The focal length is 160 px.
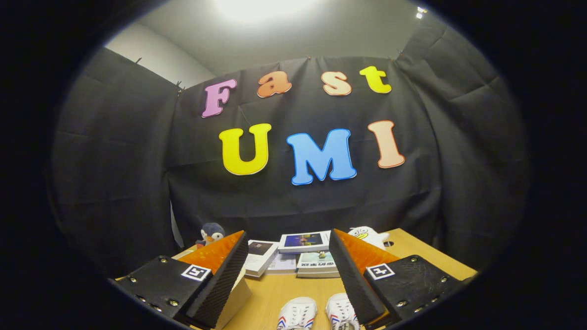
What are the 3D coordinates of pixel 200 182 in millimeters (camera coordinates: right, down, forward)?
(-604, 131, 939)

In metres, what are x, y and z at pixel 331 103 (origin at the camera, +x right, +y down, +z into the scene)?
(0.234, -0.431, 0.920)

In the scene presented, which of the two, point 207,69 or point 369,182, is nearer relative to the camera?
point 369,182

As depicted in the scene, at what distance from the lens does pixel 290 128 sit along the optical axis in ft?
3.043

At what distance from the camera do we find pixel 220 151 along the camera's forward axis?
94.6cm

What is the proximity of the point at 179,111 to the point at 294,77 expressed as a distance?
3.108 feet

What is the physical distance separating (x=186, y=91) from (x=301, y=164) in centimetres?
120.9

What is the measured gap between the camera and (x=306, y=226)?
843mm

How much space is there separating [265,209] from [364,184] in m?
0.576

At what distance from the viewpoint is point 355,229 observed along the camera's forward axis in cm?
53.5

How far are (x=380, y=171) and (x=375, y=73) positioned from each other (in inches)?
32.78

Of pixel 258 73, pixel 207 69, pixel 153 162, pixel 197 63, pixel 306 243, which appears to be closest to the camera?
pixel 306 243

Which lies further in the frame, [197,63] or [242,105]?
[197,63]

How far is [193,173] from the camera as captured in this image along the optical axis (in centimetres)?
94.7

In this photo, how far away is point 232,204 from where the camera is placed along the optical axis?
90.6cm

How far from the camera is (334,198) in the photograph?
846 mm

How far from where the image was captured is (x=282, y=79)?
981 millimetres

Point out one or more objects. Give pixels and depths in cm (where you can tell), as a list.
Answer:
- books [290,259]: 54.5 cm
- penguin toy [210,233]: 53.6 cm
- counter [275,294]
